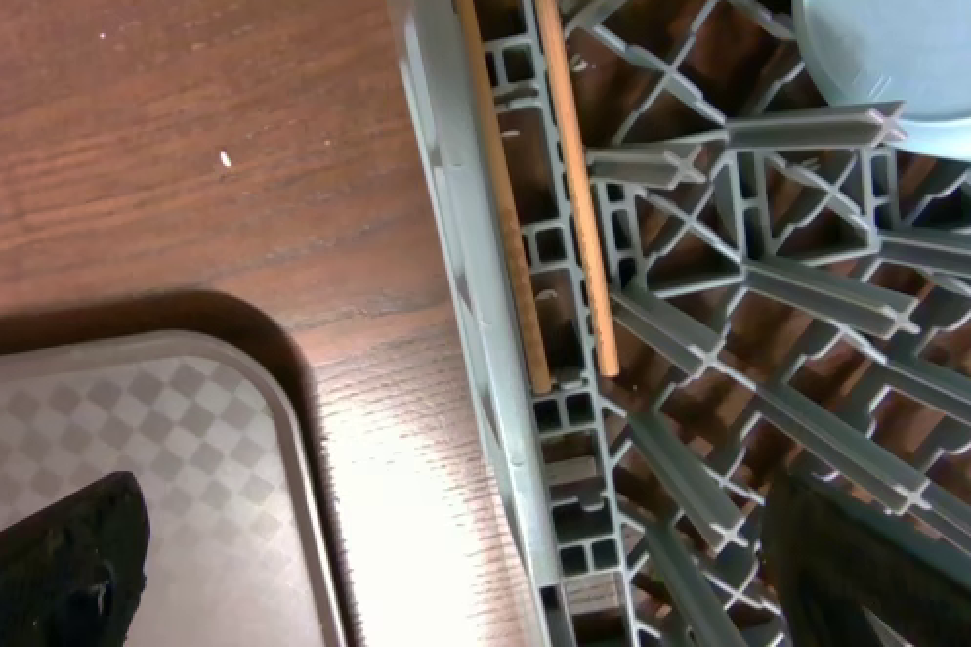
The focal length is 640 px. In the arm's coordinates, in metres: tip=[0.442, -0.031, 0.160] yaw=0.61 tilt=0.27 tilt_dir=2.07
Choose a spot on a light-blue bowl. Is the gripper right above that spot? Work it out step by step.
Light-blue bowl: at (964, 42)
Going straight down, the gripper lands at: (429, 309)
Gap right in the picture ~ 0.130 m
Gap up in the picture ~ 0.086 m
Picture right, in the arm's axes = (cos(yaw), sin(yaw)) = (cos(0.61), sin(0.61)) = (0.820, 0.573)
Picture up, in the arm's axes = (-sin(yaw), cos(yaw)) = (-0.573, 0.820)
Move = gap right * picture right + gap up * picture up = 0.130 * (0.820, 0.573) + 0.086 * (-0.573, 0.820) = (0.057, 0.145) m
Target = tip + move = (0.442, -0.031) + (0.057, 0.145) = (0.499, 0.114) m
Length of the move = sqrt(0.057**2 + 0.145**2) = 0.156 m
Lined up (within 0.02 m)? 0.156 >= 0.02, so no
